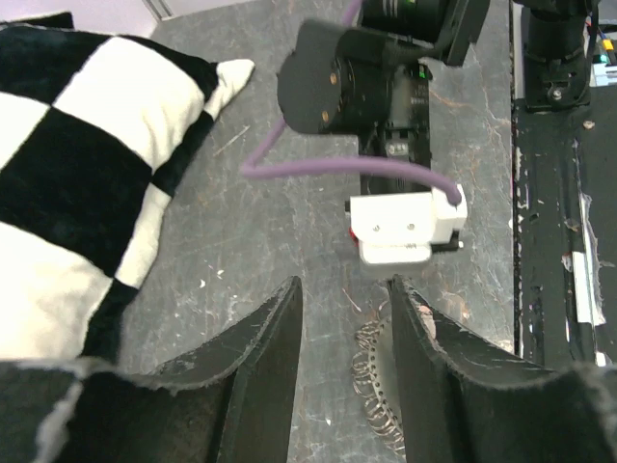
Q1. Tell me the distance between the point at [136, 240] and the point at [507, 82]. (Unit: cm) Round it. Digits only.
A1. 51

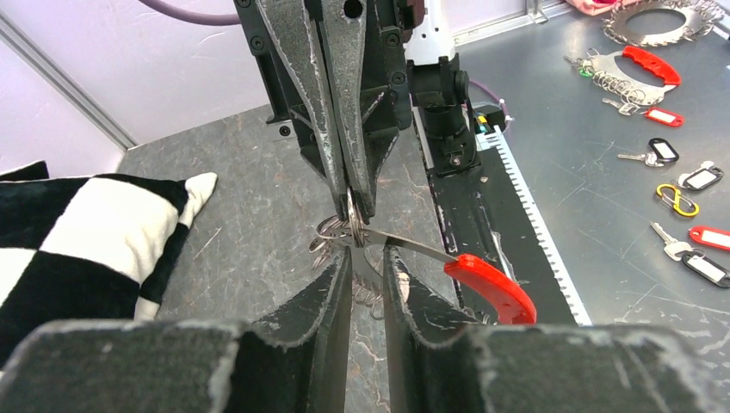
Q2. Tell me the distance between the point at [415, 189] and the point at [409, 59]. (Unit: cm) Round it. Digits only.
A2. 19

